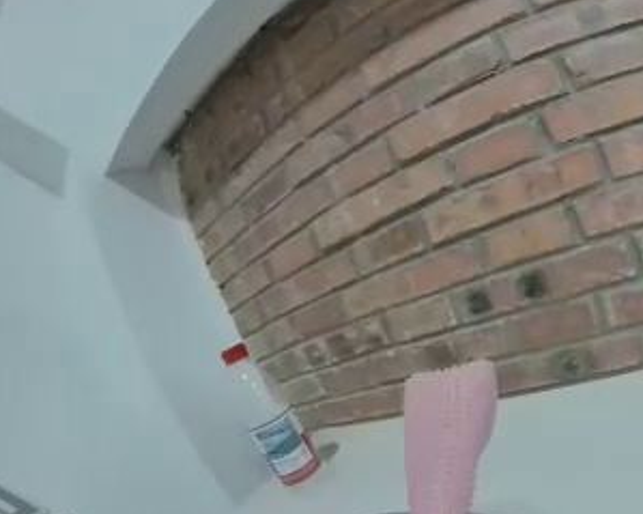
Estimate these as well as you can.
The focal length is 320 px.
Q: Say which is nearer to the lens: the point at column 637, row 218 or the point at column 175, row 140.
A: The point at column 637, row 218.
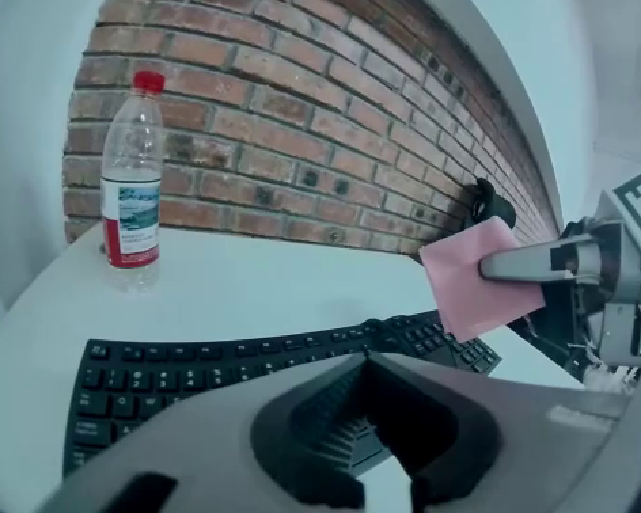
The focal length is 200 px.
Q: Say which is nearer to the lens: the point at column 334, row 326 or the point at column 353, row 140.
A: The point at column 334, row 326.
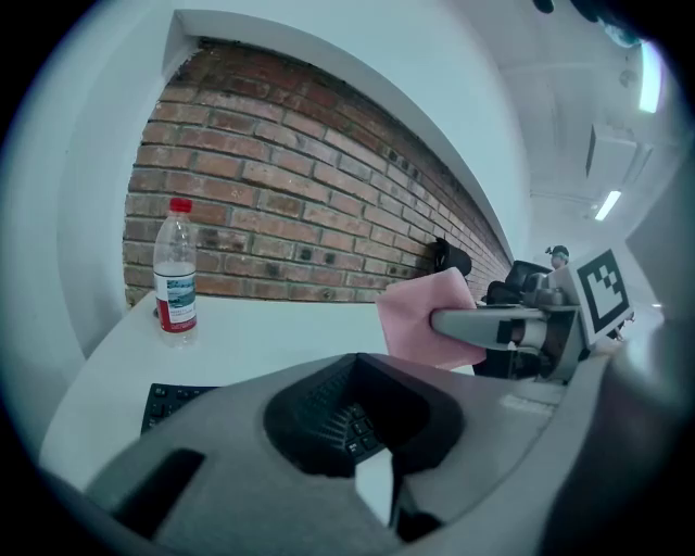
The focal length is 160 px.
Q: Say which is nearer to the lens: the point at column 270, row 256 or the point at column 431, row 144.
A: The point at column 270, row 256.
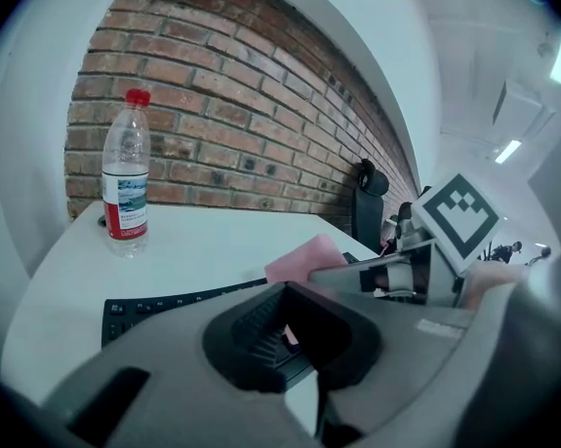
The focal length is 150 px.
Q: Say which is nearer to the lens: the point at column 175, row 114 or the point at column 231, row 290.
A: The point at column 231, row 290.
